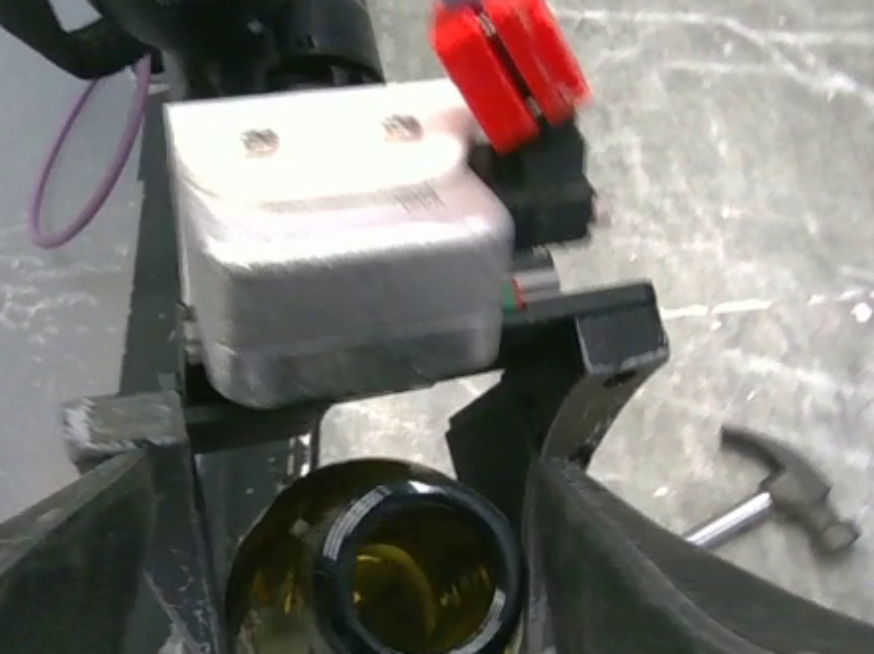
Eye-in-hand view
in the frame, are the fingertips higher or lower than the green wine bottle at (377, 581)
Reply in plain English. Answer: In the frame, the fingertips appear higher than the green wine bottle at (377, 581).
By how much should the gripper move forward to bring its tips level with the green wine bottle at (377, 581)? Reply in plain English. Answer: 0.2in or so.
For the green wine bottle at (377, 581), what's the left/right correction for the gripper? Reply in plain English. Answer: From here, 0.3in to the right.
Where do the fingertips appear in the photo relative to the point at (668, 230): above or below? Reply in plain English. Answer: The fingertips appear below the point at (668, 230) in the photo.
